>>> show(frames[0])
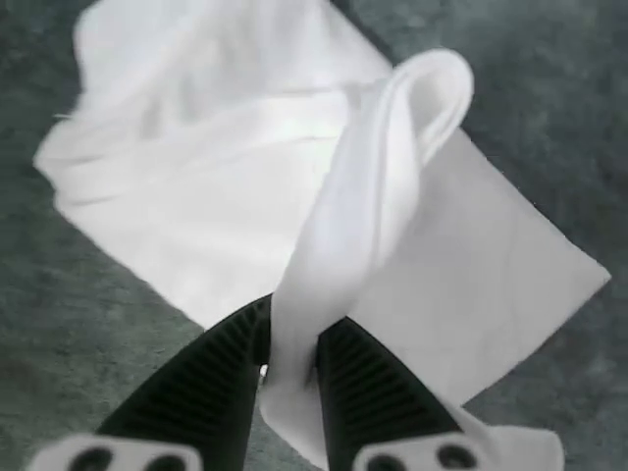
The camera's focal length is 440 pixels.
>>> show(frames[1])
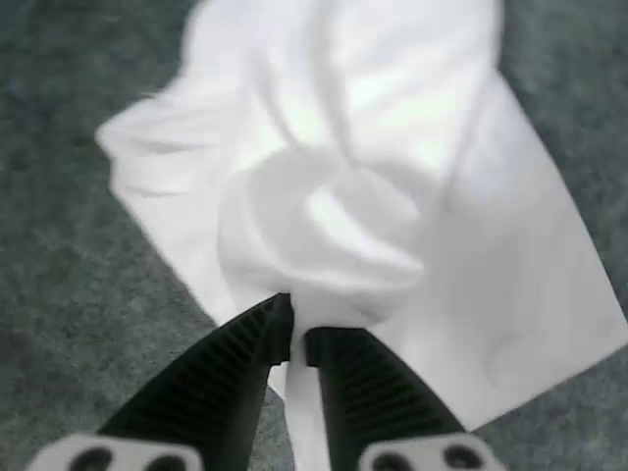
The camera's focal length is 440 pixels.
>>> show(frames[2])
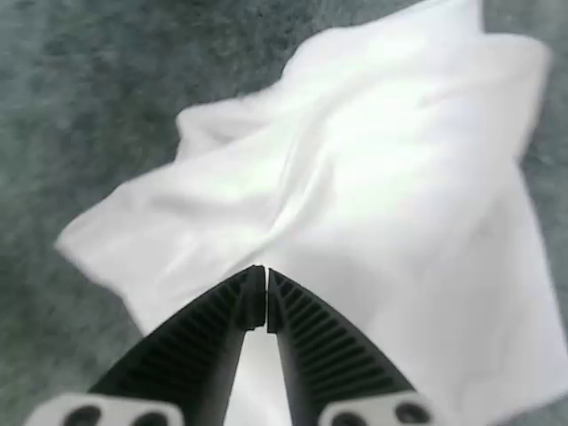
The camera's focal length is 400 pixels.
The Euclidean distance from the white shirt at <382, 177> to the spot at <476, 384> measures 10.8 centimeters.
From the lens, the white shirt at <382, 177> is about 15.5 centimeters away.
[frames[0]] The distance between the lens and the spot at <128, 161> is 16.0 centimeters.
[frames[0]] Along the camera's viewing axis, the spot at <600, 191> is 17.2 centimeters out.
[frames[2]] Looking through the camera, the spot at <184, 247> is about 16.0 centimeters away.
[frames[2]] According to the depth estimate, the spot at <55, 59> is 14.4 centimeters from the camera.
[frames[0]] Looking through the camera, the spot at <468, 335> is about 17.6 centimeters away.
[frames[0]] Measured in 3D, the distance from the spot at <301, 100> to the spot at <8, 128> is 10.9 centimeters.
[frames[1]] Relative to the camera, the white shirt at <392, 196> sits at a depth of 15.0 centimeters.
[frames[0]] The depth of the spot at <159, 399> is 8.6 centimeters.
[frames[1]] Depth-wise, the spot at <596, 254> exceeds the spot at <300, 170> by 2.4 centimeters.
